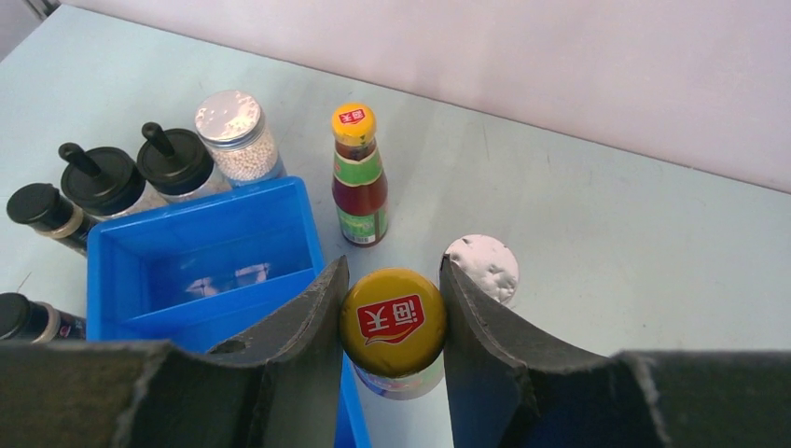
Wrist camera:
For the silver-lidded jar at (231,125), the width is 5.2 centimetres.
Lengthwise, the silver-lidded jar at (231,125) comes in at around 8.4 centimetres.
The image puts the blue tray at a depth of 43.5 centimetres.
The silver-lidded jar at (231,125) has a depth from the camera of 33.9 centimetres.
